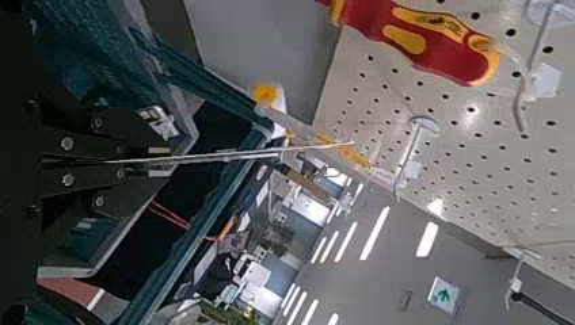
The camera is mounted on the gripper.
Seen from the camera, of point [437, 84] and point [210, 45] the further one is point [210, 45].
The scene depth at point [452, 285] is two hundred eighty-four centimetres.
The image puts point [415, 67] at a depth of eighteen centimetres.
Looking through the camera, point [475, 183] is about forty centimetres away.
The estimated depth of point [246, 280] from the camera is seven hundred sixty-three centimetres.
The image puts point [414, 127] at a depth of thirty-six centimetres.
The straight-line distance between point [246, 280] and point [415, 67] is eight hundred fifteen centimetres.
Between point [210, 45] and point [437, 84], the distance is thirty-six centimetres.
